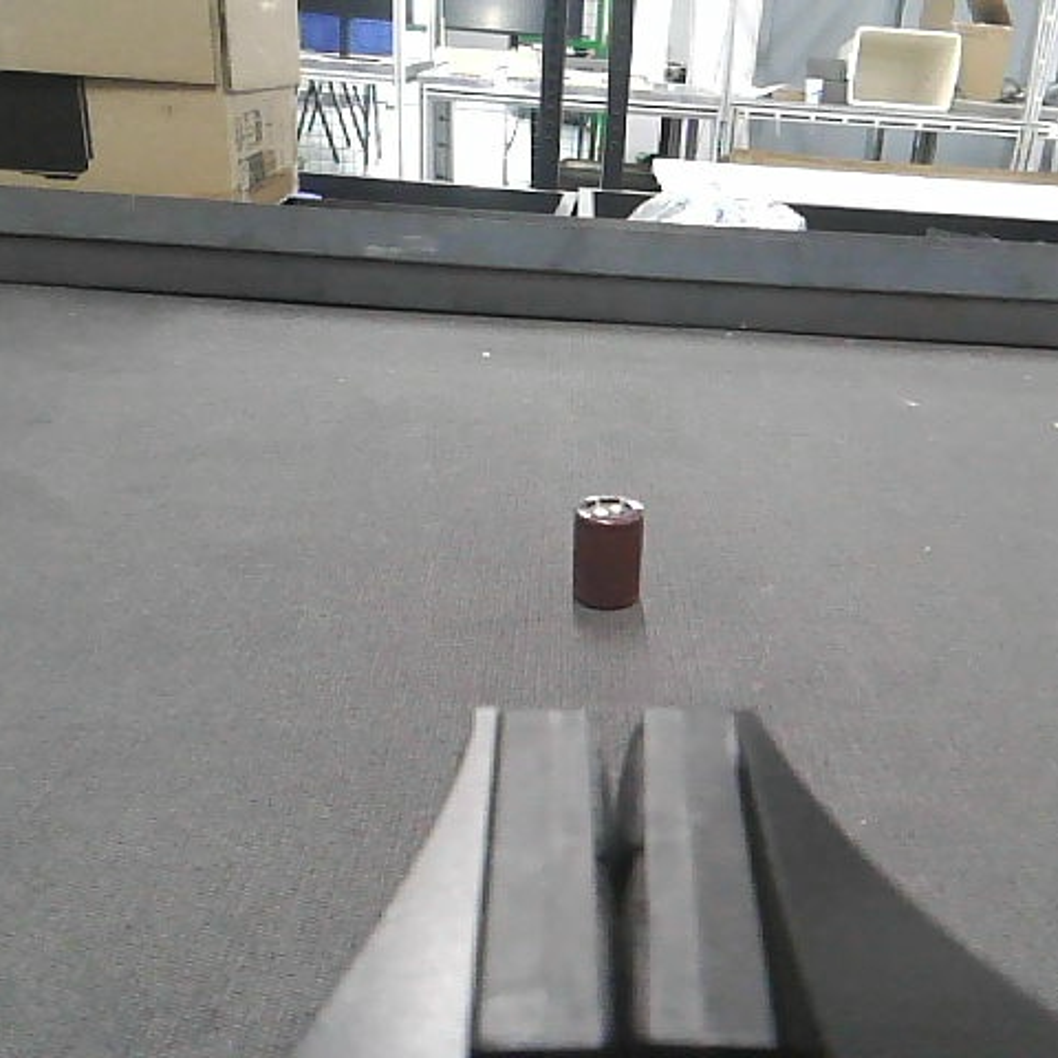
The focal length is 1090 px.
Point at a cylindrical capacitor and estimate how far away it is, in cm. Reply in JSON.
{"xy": [607, 549], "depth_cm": 45.3}
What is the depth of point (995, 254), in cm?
90.7
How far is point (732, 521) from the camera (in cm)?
56.1
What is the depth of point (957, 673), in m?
0.44
